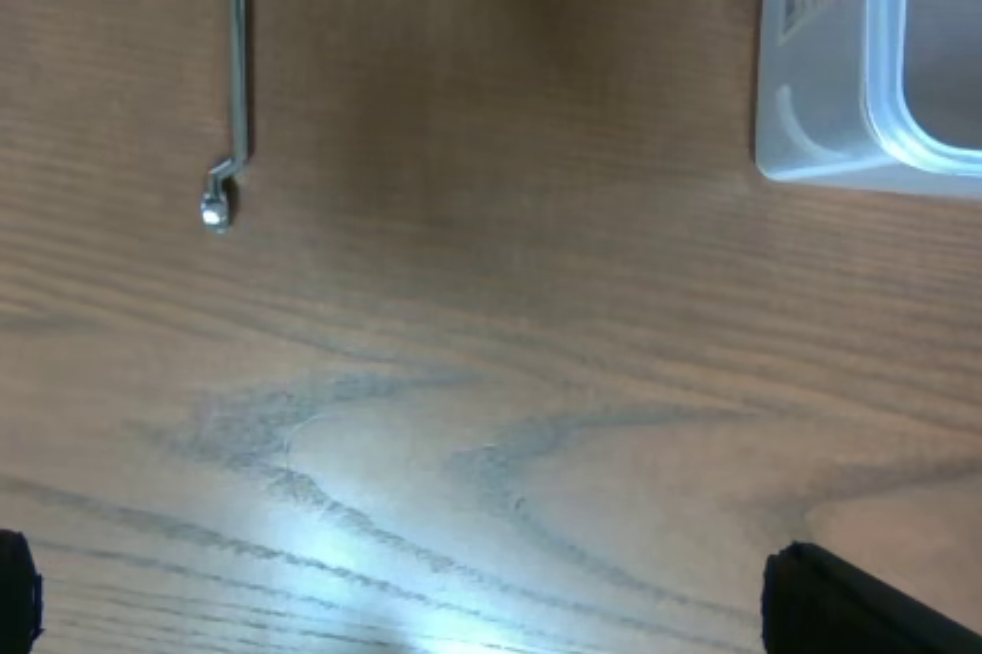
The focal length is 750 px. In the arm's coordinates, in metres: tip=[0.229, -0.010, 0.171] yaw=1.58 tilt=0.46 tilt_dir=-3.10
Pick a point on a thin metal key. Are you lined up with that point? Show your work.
Thin metal key: pixel (225, 174)
Going straight down, the gripper lands at: (408, 407)
Error right in the picture ≈ -0.067 m
Error up in the picture ≈ 0.085 m
Picture right, in the arm's axes = (cos(yaw), sin(yaw)) = (cos(1.58), sin(1.58)) = (-0.009, 1.000)
Picture up, in the arm's axes = (-sin(yaw), cos(yaw)) = (-1.000, -0.009)
Move = error right × picture right + error up × picture up = -0.067 × (-0.009, 1.000) + 0.085 × (-1.000, -0.009) = (-0.084, -0.068) m
New position = tip + move = (0.229, -0.010) + (-0.084, -0.068) = (0.145, -0.078) m
Distance to move = √((-0.084)² + (-0.068)²) = 0.108 m
Lined up (within 0.02 m)? 0.108 ≥ 0.02, so no
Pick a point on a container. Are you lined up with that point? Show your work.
Container: pixel (948, 63)
Going straight down, the gripper lands at: (408, 407)
Error right in the picture ≈ 0.195 m
Error up in the picture ≈ 0.126 m
Picture right, in the arm's axes = (cos(yaw), sin(yaw)) = (cos(1.58), sin(1.58)) = (-0.009, 1.000)
Picture up, in the arm's axes = (-sin(yaw), cos(yaw)) = (-1.000, -0.009)
Move = error right × picture right + error up × picture up = 0.195 × (-0.009, 1.000) + 0.126 × (-1.000, -0.009) = (-0.128, 0.194) m
New position = tip + move = (0.229, -0.010) + (-0.128, 0.194) = (0.101, 0.184) m
Distance to move = √((-0.128)² + 0.194²) = 0.232 m
Lined up (within 0.02 m)? 0.232 ≥ 0.02, so no
